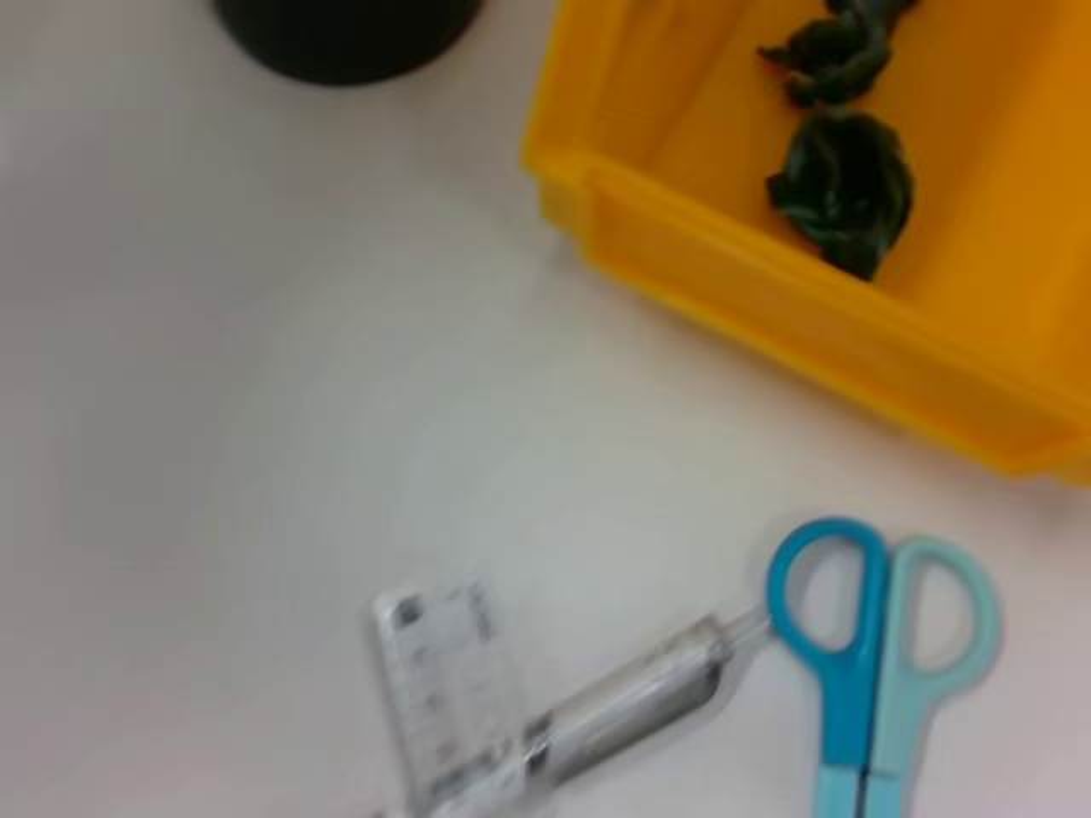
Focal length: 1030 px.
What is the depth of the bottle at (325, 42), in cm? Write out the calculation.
Real size ≈ 5.7 cm
Edge pixels: (239, 42), (454, 42)
Apparent size = 454 - 239 = 215 px
Distance from the camera = focal length * real size / apparent size = 1030 * 5.7 / 215 = 27.3 cm
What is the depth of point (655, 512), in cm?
25.0
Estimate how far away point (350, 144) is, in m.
0.28
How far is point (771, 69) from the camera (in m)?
0.28
